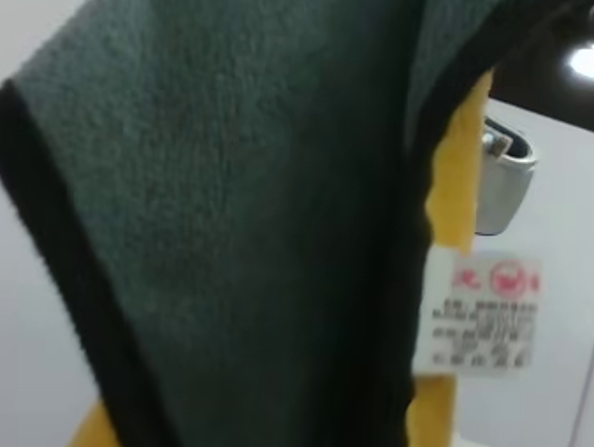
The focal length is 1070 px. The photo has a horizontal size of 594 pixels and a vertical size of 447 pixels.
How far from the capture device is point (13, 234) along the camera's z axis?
811 millimetres

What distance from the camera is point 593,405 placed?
54.65 inches

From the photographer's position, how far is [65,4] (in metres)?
0.841

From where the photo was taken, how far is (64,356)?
79.3 cm

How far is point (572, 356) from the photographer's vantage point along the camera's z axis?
4.605 feet

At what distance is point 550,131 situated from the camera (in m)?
1.511

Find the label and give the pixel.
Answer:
(478, 317)

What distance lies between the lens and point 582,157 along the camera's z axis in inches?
59.34
